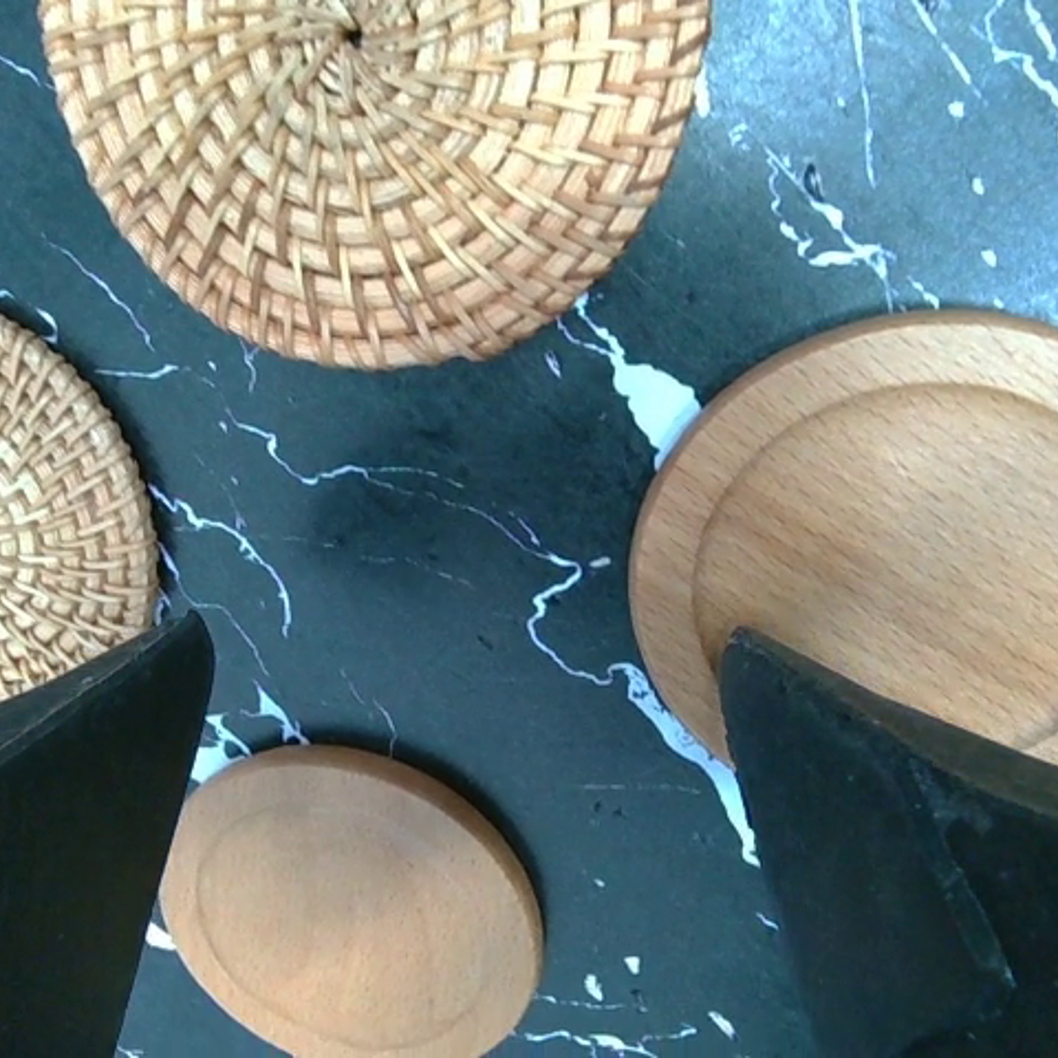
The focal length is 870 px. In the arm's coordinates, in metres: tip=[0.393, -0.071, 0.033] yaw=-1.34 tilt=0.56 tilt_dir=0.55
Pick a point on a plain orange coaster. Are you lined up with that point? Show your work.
Plain orange coaster: at (940, 501)
Spot straight below the gripper: (480, 602)
Offset right in the picture: about 0.076 m
Offset up in the picture: about 0.026 m
Picture right, in the arm's axes = (cos(yaw), sin(yaw)) = (cos(-1.34), sin(-1.34)) = (0.229, -0.973)
Picture up, in the arm's axes = (-sin(yaw), cos(yaw)) = (0.973, 0.229)
Move = offset right * picture right + offset up * picture up = 0.076 * (0.229, -0.973) + 0.026 * (0.973, 0.229) = (0.043, -0.068) m
New position = tip + move = (0.393, -0.071) + (0.043, -0.068) = (0.436, -0.139) m
Length of the move = sqrt(0.043^2 + (-0.068)^2) = 0.080 m
Lined up (within 0.02 m)? 0.080 >= 0.02, so no
